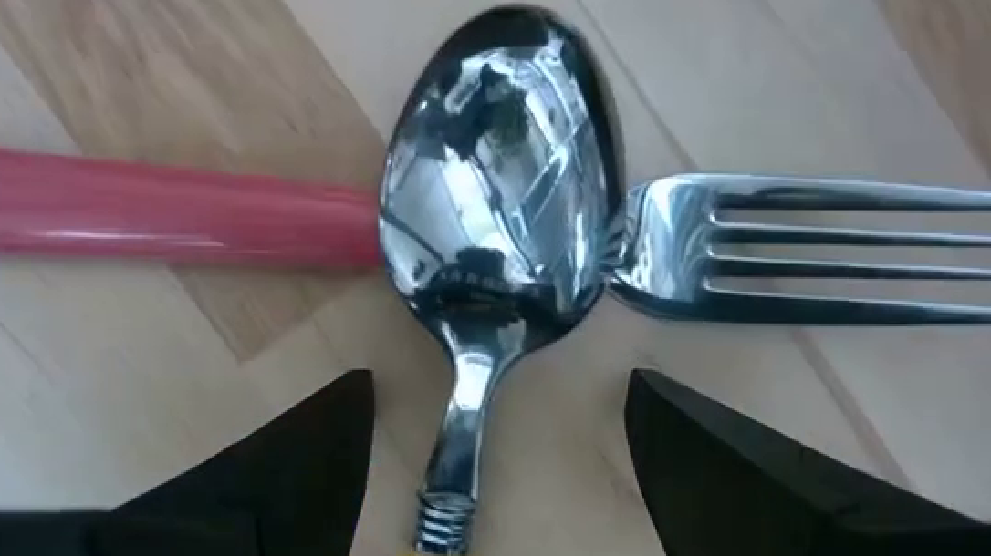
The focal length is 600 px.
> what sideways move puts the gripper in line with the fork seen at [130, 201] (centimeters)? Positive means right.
-6.2
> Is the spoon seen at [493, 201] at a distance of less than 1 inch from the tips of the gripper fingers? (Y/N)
N
